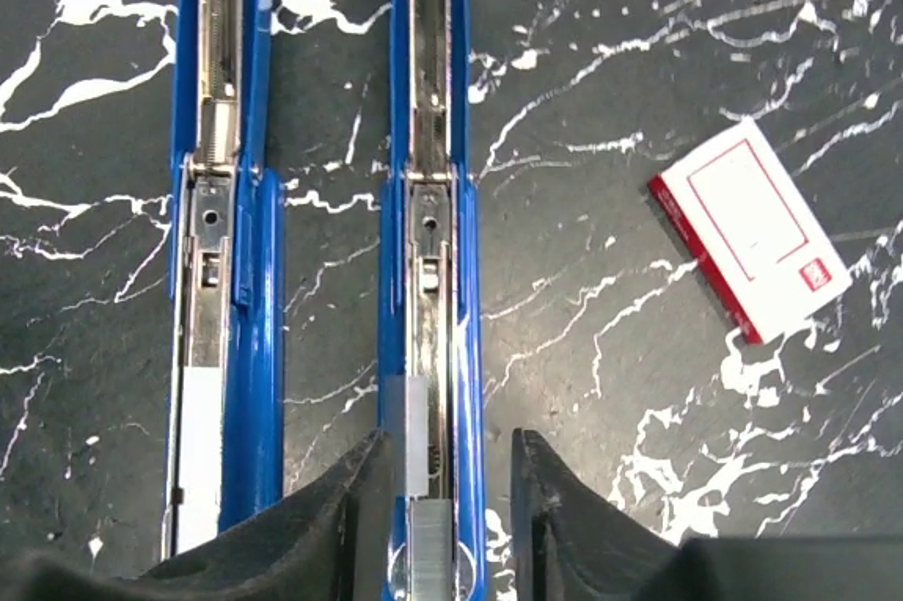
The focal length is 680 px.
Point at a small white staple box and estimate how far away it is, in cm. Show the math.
Position in the image: (726, 192)
Opposite edges: (698, 148), (807, 319)
Apparent span = √((807 − 698)² + (319 − 148)²) = 203 px
Actual span ≈ 6.9 cm
Depth = focal length × actual span ÷ apparent span = 680 × 6.9 ÷ 203 = 23.1 cm
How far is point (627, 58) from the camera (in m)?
0.24
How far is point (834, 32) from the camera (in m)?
0.25
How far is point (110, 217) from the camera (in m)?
0.22
